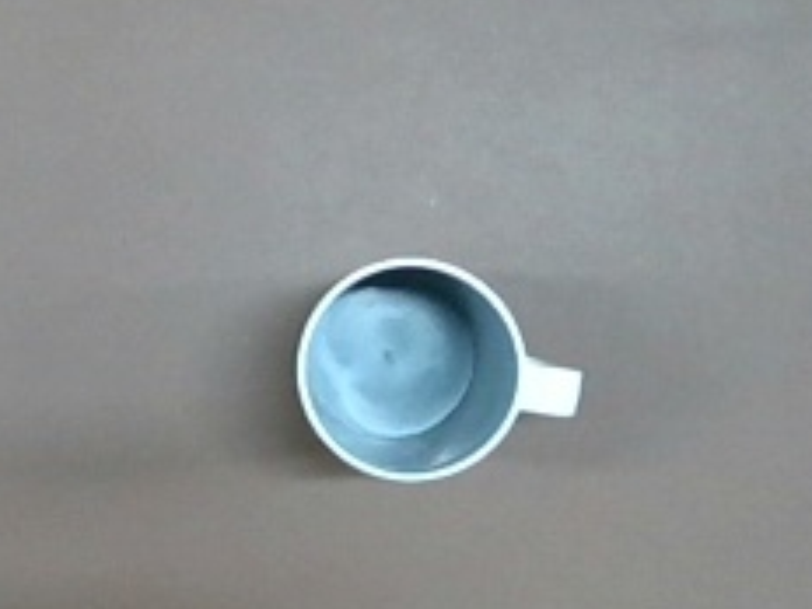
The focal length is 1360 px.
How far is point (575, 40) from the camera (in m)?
0.574
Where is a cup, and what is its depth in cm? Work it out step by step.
Position in the image: (414, 372)
Edge pixels: (377, 263), (476, 461)
Size in the image = √((476 − 377)² + (461 − 263)²) = 221 px
True size ≈ 9.3 cm
Distance = focal length × true size ÷ size in the image = 1360 × 9.3 ÷ 221 = 57.2 cm
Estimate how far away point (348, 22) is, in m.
0.576
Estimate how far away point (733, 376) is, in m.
0.583
